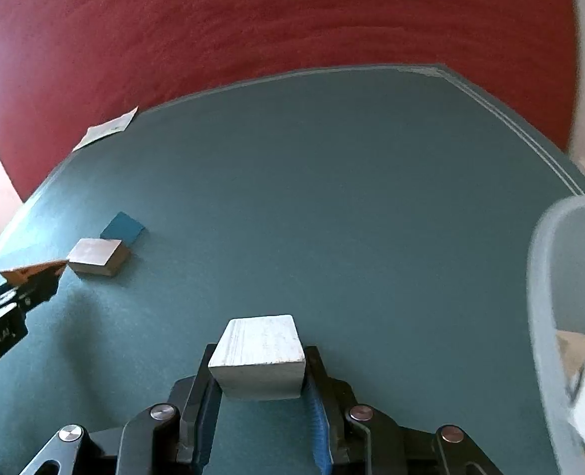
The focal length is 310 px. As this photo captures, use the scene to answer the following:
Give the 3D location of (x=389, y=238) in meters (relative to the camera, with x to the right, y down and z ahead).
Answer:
(0.057, 0.000, 0.176)

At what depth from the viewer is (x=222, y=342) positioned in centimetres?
10.4

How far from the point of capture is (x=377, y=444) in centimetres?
6.0

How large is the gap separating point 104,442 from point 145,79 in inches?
26.09

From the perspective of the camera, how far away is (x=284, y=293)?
0.525 feet

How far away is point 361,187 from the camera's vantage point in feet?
0.718

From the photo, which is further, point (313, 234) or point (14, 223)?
point (14, 223)

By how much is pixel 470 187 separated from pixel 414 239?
0.078 meters

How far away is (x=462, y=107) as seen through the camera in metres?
0.316

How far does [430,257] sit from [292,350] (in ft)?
0.342

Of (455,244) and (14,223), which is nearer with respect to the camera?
(455,244)

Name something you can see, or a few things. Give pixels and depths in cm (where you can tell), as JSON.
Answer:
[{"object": "translucent bin", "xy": [544, 305]}, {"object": "white block", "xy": [257, 360], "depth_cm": 9.2}]

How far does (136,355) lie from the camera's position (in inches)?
5.61

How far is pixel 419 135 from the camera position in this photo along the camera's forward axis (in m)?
0.270

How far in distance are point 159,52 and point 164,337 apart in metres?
0.585

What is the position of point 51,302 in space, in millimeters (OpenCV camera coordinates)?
(-188, 47, 186)

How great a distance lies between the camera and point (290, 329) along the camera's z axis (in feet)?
0.366

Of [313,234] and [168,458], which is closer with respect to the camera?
[168,458]
